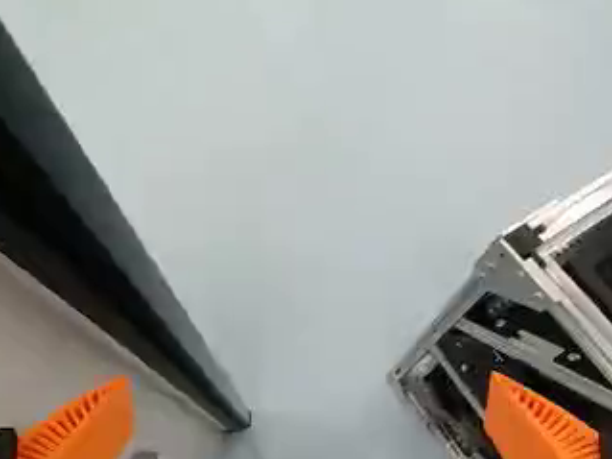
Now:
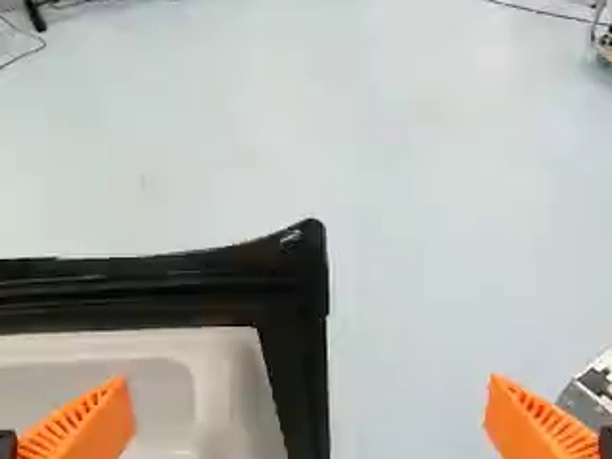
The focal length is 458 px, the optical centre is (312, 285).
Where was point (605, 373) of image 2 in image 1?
[538, 231]
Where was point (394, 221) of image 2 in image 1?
[353, 41]
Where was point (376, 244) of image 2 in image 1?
[329, 69]
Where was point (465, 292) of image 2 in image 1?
[421, 134]
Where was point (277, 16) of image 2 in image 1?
out of view
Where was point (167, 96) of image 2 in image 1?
out of view
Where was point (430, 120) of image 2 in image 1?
out of view
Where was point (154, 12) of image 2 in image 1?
out of view
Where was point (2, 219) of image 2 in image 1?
out of view
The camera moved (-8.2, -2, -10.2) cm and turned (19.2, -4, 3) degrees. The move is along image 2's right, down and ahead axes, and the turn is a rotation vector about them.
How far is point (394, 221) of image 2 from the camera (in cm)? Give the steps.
Match in image 1: (353, 41)
Lens distortion: small
With the camera's turn undone = (353, 41) rotated by (-19.2, 4, -3) degrees = (372, 210)
Disparity in x = 372 - 394 = -22 px
Pixels from centre = 372 - 312 = 60 px
Depth = (focal length * move right - pixels from centre * move ahead) / disparity = (458 * (-8.2) - 60 * (-10.2)) / (-22) = (-3755.6 - (-612)) / (-22) = -3143.6 / (-22) = 142.9 cm
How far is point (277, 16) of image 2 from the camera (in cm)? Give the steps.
Match in image 1: out of view, so can't triangulate
Depth by eye ≈ 270.7 cm
